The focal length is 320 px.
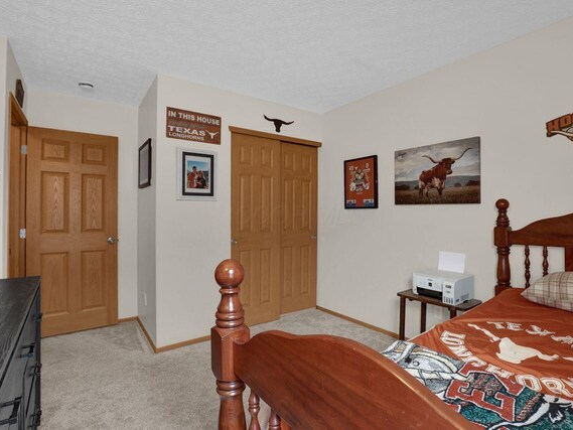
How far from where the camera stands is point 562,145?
206 cm

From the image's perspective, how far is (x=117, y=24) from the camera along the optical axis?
2.20 metres

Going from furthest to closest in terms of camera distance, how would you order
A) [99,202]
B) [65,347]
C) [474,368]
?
[99,202] > [65,347] > [474,368]

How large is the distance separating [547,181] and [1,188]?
3796mm

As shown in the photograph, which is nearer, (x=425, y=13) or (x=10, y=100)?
(x=425, y=13)

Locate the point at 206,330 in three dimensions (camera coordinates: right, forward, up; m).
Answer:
(-0.78, 3.20, -1.15)

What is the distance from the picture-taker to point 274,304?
374 centimetres

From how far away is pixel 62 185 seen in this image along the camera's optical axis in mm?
3414

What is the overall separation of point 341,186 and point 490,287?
189 centimetres

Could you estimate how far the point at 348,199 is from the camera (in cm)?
369

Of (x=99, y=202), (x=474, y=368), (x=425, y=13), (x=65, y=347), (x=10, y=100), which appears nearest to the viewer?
(x=474, y=368)

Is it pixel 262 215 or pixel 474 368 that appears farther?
pixel 262 215

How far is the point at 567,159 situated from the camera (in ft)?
6.72

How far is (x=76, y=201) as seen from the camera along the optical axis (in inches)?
137

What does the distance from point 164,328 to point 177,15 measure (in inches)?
99.1

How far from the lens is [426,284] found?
2.55 metres

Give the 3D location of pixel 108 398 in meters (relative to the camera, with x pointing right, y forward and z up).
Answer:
(-1.19, 2.20, -1.23)

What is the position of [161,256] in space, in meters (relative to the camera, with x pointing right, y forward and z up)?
(-1.13, 2.96, -0.38)

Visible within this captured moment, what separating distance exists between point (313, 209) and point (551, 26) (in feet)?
9.10

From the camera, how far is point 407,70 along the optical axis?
285 centimetres

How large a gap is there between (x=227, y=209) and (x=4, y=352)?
8.25 ft

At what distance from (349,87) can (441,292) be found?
215 centimetres

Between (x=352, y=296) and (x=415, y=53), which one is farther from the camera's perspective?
(x=352, y=296)
